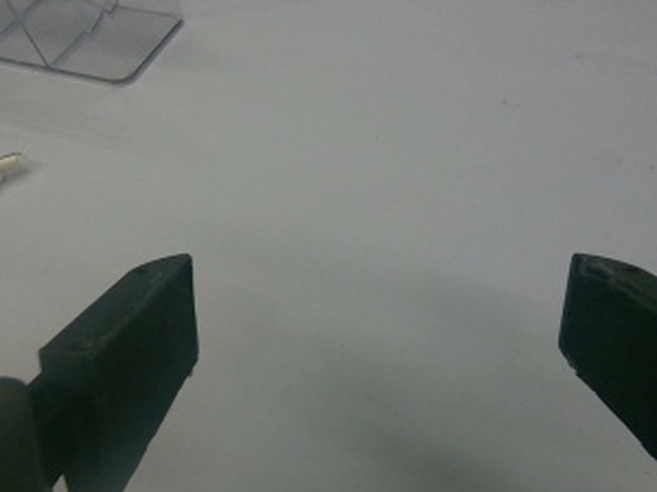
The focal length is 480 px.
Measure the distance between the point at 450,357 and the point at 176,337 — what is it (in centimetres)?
8.7

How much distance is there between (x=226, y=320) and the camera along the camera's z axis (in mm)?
152

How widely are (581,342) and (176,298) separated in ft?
0.249

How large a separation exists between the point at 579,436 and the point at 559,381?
15mm

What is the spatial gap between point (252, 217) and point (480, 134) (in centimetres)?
9.9

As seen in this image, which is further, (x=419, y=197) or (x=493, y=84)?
(x=493, y=84)

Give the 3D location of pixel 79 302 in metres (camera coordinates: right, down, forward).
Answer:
(-0.082, 0.019, 0.157)

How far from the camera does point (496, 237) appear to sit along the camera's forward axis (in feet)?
0.546

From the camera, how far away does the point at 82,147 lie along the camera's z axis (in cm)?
19.9

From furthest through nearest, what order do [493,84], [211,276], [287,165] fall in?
[493,84], [287,165], [211,276]

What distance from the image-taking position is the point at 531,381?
0.449ft

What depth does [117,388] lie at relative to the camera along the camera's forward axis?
6.7cm

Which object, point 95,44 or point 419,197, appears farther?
point 95,44

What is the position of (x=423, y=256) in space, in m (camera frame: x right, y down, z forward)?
(0.033, 0.004, 0.163)

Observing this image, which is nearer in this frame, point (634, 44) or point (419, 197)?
point (419, 197)

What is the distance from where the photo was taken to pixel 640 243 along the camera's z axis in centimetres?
16.2

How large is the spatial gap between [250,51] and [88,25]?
0.302 ft

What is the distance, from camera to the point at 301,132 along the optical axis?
0.655 feet

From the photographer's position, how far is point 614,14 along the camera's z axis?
0.240 metres

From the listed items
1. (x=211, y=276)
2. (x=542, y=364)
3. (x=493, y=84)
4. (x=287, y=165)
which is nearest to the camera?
(x=542, y=364)

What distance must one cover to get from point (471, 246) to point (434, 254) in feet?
0.045

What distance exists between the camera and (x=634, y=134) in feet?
0.630

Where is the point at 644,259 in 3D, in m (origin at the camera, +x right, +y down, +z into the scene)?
(0.107, 0.004, 0.159)
